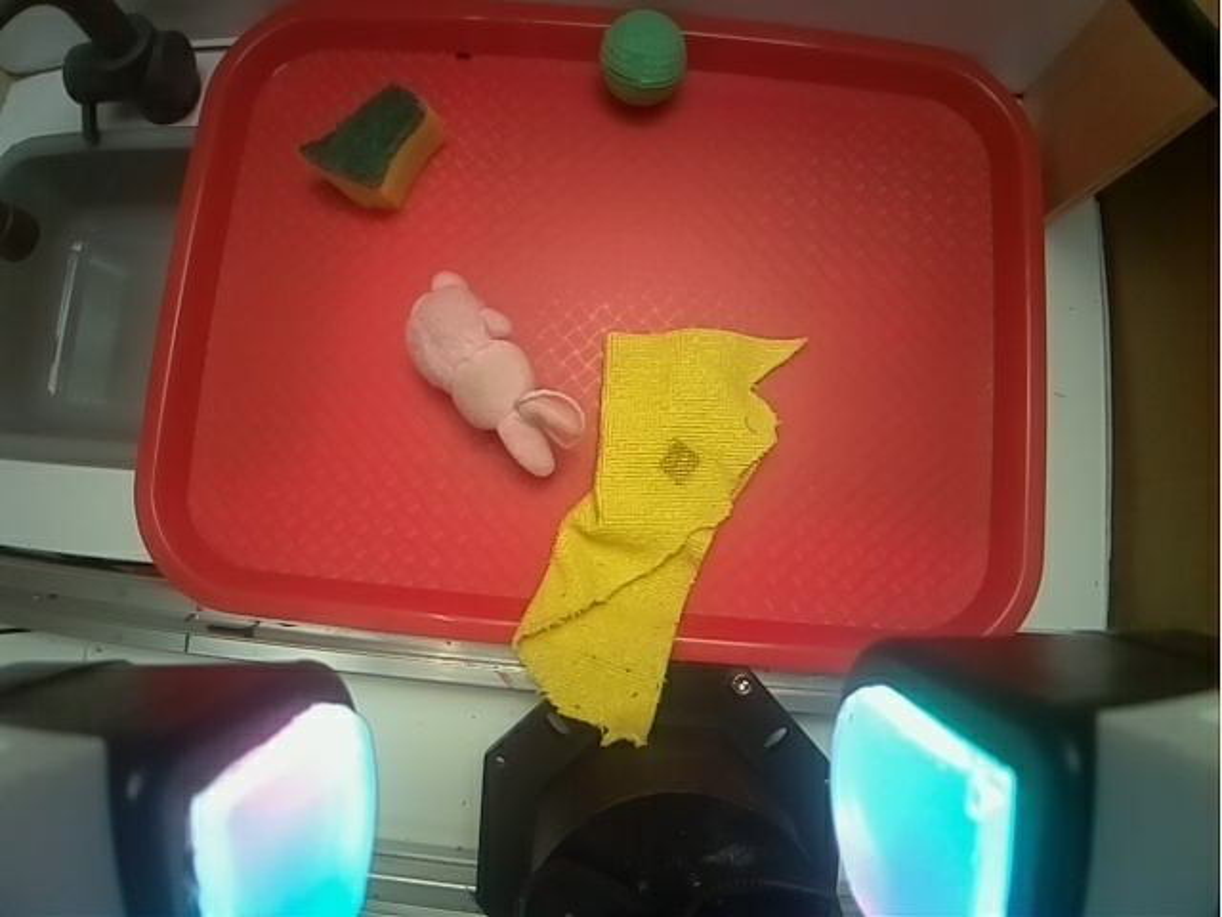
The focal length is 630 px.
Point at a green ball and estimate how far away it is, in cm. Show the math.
Location: (644, 54)
Edges: (600, 58), (686, 58)
Apparent span = 686 - 600 = 86 px
Physical span ≈ 4.2 cm
Depth = focal length * physical span / apparent span = 630 * 4.2 / 86 = 30.8 cm
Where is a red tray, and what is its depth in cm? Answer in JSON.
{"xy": [898, 251], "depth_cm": 31.1}
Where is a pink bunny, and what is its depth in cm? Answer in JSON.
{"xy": [480, 365], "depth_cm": 27.5}
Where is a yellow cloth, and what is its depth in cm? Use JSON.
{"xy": [659, 497], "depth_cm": 29.2}
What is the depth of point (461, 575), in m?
0.30
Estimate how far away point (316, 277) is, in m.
0.31
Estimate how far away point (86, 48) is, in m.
0.29
